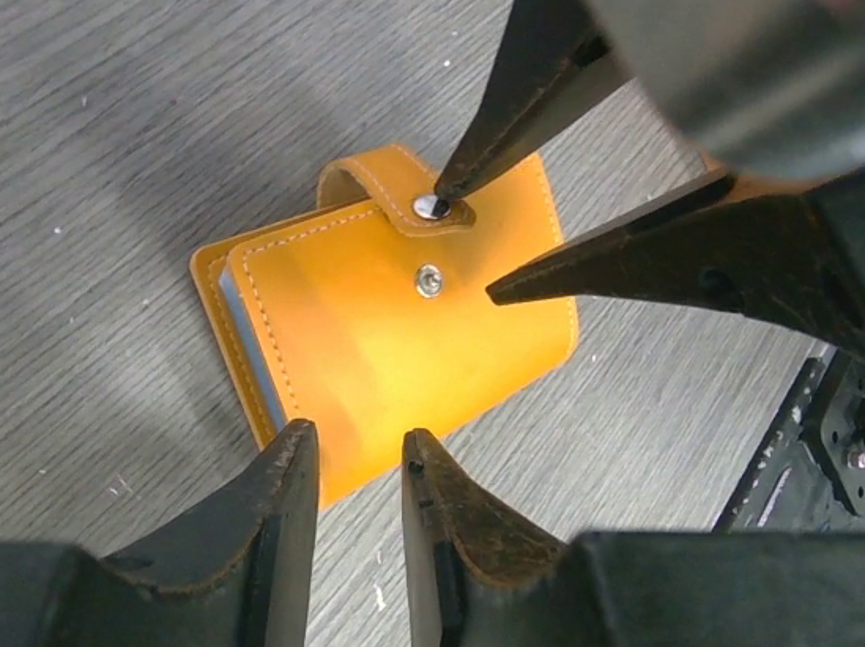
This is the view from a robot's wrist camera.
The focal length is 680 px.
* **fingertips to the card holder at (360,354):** 3 centimeters.
